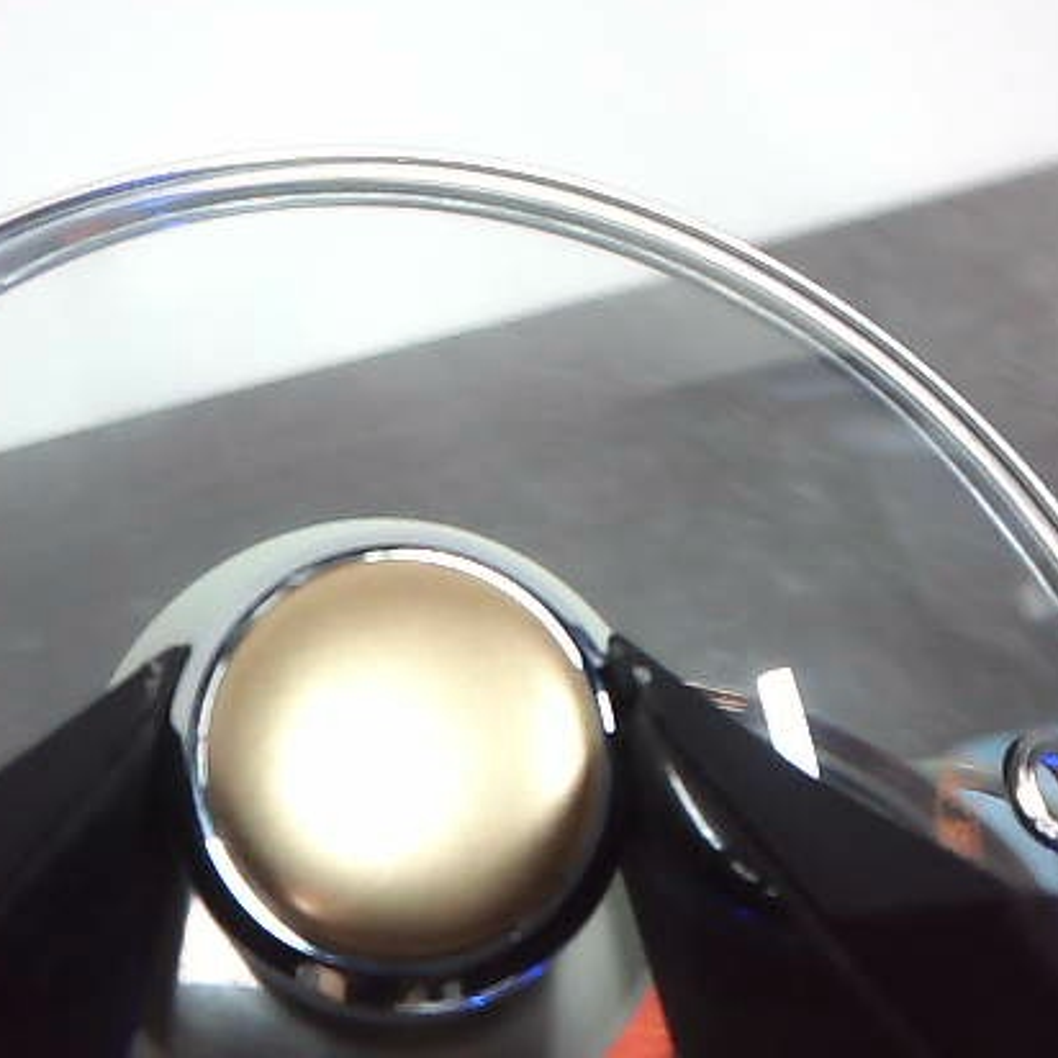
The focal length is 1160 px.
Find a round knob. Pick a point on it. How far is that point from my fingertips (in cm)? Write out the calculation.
Where the fingertips would meet: at (396, 678), depth ≈ 13.3 cm
Round knob: at (404, 748), depth ≈ 9.7 cm
Forward = object depth − fingertip depth = 9.7 − 13.3 = -3.6 cm
Right of the fingertips ≈ 0.1 cm
Down from the fingertips ≈ -0.1 cm
Distance = √(forward² + right² + down²) = √((-3.6)² + 0.1² + (-0.1)²) = 3.6 cm
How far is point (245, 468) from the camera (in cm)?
78.7
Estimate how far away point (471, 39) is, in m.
0.765
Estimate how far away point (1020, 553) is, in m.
0.186
